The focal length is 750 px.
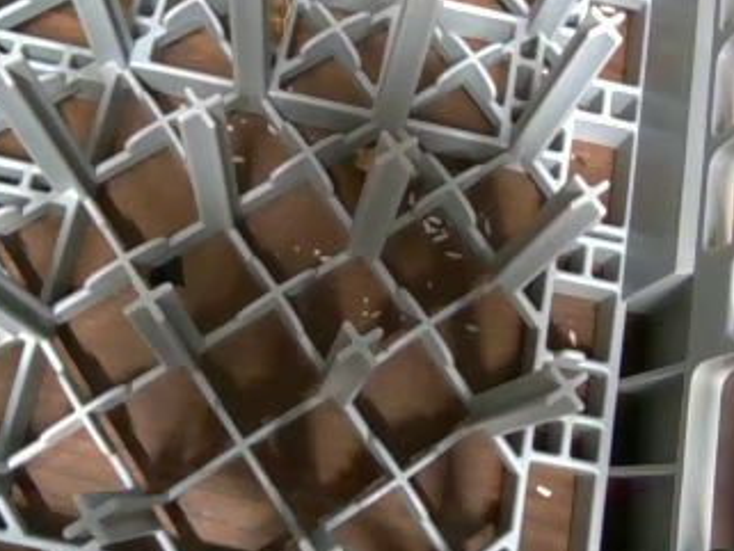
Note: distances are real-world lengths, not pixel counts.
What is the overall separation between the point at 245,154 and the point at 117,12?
6.6cm

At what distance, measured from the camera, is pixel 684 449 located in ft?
0.71

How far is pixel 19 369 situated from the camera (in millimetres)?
245

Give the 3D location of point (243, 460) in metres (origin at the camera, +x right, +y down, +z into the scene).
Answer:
(-0.044, 0.065, 0.257)

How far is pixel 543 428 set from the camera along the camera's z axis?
0.27 m

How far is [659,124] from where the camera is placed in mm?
282

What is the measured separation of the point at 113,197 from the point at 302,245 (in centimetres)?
7.3

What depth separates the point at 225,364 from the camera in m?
0.27

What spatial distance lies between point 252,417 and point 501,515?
0.10 metres

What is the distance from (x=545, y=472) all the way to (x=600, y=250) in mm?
85

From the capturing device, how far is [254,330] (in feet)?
0.88

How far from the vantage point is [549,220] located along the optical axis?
21.3 centimetres

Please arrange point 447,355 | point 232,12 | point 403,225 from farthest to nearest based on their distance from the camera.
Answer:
point 403,225, point 447,355, point 232,12

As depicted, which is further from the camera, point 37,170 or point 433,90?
point 433,90

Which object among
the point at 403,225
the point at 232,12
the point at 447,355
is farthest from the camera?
the point at 403,225

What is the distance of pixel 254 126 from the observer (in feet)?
0.94

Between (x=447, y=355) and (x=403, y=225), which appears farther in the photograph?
(x=403, y=225)

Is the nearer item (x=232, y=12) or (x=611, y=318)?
(x=232, y=12)

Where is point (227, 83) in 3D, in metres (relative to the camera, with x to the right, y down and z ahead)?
(-0.053, -0.073, 0.285)

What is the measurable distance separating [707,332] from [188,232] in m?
0.17

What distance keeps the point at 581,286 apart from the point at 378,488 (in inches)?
4.16

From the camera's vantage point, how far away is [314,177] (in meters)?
0.27

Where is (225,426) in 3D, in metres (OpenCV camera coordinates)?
(-0.050, 0.053, 0.259)
